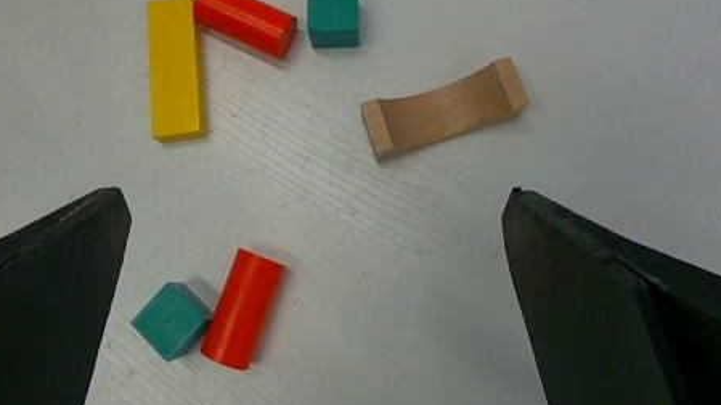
1. Which sideways error, right or left from the camera's view, does the gripper have when the teal cube near (x=175, y=317) is the reference?
right
2. To put the yellow block near (x=175, y=44) dead centre, is aiming the camera a bit more to the left the correct fix?
yes
